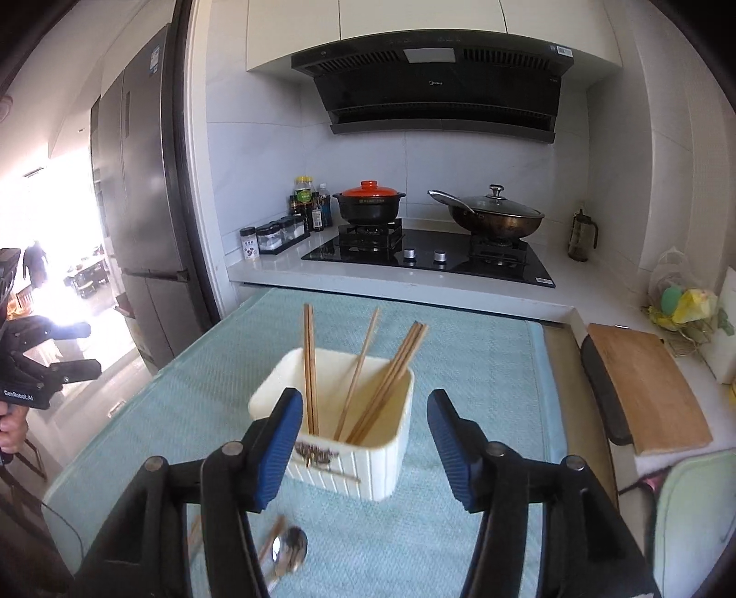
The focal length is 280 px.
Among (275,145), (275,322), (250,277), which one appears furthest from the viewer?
(275,145)

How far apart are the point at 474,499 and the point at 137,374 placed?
261.6cm

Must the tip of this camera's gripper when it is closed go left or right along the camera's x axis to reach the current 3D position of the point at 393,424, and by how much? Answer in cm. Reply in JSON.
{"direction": "right", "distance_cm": 3.1}

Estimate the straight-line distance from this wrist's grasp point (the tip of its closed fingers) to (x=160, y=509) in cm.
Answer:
10.0

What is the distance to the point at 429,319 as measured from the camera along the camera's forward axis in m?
0.62

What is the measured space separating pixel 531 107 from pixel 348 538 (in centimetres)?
118.7

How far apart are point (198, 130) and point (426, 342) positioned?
860 mm

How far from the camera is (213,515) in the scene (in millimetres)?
48

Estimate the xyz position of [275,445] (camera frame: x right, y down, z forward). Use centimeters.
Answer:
(-2.8, 4.1, 8.2)

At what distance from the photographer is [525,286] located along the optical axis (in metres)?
0.63

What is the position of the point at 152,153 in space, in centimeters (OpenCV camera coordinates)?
(-75.0, -58.6, 66.7)

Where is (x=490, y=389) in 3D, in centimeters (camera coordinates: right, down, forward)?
(21.3, 11.9, 43.1)

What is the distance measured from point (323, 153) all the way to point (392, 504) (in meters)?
1.28

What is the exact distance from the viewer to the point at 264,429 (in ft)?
0.29

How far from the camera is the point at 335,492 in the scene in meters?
0.30

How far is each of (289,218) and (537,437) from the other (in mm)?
1025

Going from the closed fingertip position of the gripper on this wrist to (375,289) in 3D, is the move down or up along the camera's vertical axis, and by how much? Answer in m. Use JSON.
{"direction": "up", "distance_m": 0.109}

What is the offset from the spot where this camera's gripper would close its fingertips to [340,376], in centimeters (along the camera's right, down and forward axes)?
(-3.0, 3.7, 21.8)

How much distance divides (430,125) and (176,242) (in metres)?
1.01

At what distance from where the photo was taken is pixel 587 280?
0.65 m

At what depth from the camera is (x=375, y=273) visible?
2.387 feet

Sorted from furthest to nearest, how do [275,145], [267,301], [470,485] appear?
[275,145], [267,301], [470,485]

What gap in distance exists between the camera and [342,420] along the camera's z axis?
0.33 meters

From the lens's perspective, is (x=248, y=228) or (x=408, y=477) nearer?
(x=408, y=477)

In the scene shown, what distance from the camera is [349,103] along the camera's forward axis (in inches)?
32.98

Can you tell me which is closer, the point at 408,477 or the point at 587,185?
the point at 408,477
